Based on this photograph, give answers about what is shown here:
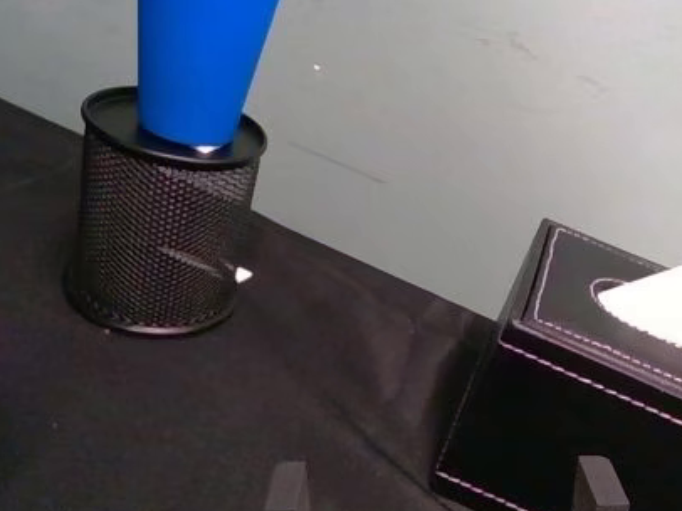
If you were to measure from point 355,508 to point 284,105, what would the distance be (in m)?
0.544

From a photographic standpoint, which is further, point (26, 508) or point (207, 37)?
point (207, 37)

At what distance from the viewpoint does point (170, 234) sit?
0.305 m

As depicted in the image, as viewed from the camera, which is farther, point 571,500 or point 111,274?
point 111,274

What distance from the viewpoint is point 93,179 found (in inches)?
11.97

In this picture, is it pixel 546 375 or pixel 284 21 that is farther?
pixel 284 21

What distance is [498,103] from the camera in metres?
0.639

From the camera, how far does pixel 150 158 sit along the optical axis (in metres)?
0.286

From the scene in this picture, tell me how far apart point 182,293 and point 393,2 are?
43.7cm

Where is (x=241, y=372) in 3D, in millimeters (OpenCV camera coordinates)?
(-48, 57, 324)

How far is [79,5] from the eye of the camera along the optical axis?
803mm

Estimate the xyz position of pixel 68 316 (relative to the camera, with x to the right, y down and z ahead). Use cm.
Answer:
(-13.1, 3.0, 33.0)

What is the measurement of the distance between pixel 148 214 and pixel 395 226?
1.505 ft

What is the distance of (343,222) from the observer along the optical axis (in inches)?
29.91

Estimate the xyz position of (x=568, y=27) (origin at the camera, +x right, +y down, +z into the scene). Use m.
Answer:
(0.207, -0.207, 0.588)

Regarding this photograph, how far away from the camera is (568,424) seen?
253 millimetres

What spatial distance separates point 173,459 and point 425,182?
0.486 meters

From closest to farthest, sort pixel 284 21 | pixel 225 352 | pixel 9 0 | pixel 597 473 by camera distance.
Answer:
pixel 597 473
pixel 225 352
pixel 284 21
pixel 9 0

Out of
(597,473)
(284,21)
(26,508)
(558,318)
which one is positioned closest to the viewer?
(597,473)

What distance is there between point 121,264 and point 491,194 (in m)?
0.447

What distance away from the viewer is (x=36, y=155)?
1.518ft

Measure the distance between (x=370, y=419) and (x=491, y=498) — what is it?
2.70 inches

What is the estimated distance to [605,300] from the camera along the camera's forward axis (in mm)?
288
